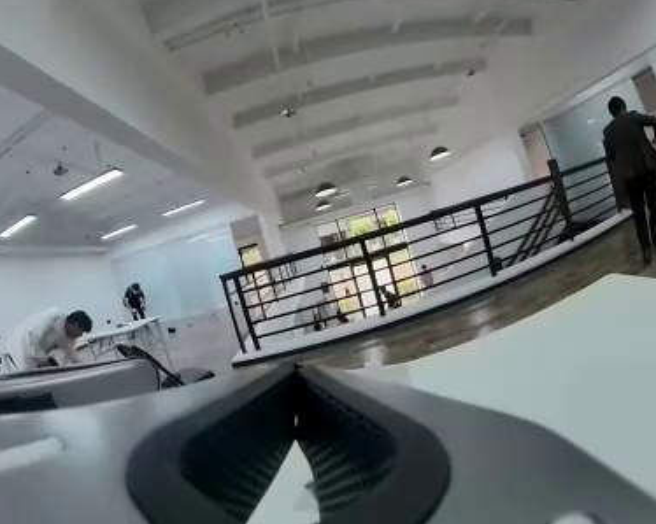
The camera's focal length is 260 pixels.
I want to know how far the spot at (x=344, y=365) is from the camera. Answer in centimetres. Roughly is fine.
215 centimetres.
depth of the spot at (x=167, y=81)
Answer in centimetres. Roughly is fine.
182 centimetres.
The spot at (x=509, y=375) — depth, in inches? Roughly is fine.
15 inches.
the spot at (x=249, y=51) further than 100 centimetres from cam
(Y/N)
Y.
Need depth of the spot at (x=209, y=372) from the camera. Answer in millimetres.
1671 millimetres.
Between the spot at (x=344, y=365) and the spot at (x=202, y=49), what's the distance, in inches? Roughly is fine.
138 inches.
